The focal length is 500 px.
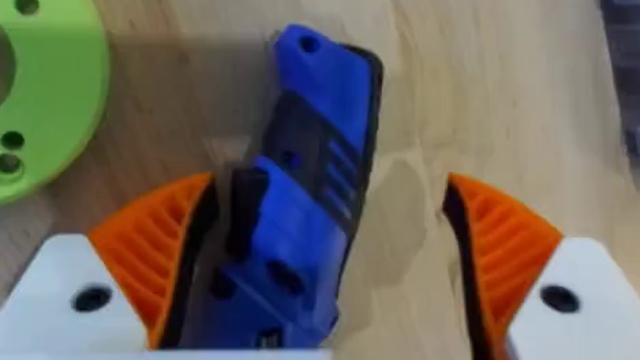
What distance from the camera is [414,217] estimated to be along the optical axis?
27.3 cm

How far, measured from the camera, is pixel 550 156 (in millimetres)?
312

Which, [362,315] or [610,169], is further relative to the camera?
[610,169]

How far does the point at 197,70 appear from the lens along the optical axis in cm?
19.3

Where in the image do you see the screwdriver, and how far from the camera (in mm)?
[304, 216], 185 mm

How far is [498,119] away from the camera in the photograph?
0.921 feet

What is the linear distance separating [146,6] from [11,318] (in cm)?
11.2

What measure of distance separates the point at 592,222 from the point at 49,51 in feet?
1.15

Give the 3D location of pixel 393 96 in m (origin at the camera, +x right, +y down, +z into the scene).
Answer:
(0.036, -0.041, 0.242)

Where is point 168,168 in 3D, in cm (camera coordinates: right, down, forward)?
(-6.1, -0.5, 19.9)

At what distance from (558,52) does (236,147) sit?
0.20 meters

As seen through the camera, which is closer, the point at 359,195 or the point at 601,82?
the point at 359,195

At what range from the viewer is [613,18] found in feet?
0.97

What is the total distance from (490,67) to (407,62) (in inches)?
2.19

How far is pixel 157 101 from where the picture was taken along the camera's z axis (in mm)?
190

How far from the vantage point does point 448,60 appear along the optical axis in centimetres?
25.1

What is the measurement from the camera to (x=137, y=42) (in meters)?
0.18

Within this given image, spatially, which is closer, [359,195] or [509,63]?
[359,195]
